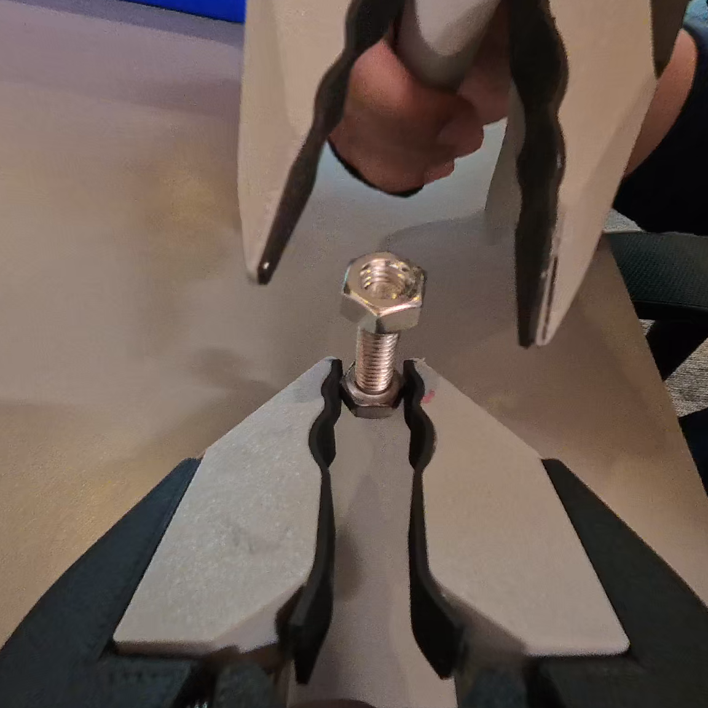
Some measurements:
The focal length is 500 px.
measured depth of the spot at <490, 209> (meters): 0.304
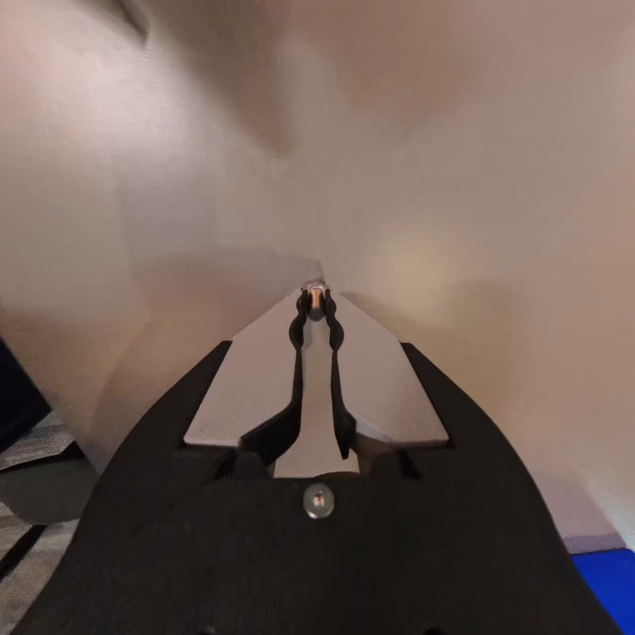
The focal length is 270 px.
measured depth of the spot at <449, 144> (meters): 0.140
